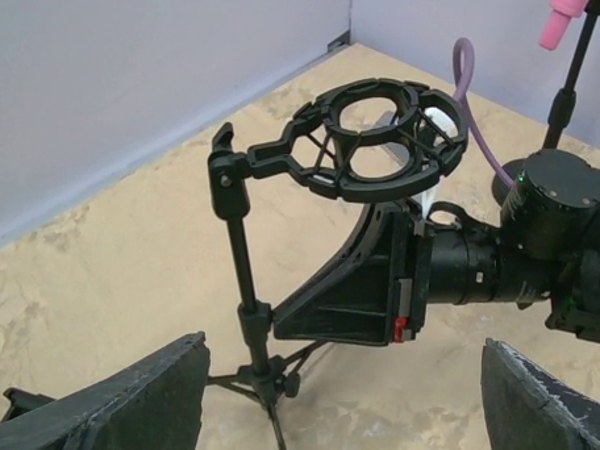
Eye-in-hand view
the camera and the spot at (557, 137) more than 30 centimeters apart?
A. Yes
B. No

A

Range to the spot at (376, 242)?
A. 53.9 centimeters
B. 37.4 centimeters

B

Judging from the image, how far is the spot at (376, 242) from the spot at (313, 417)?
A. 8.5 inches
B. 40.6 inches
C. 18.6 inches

A

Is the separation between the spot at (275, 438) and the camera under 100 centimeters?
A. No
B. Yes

B

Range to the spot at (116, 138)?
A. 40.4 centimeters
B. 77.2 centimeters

B

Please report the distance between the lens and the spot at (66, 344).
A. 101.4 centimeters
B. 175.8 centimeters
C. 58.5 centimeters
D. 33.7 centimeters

C

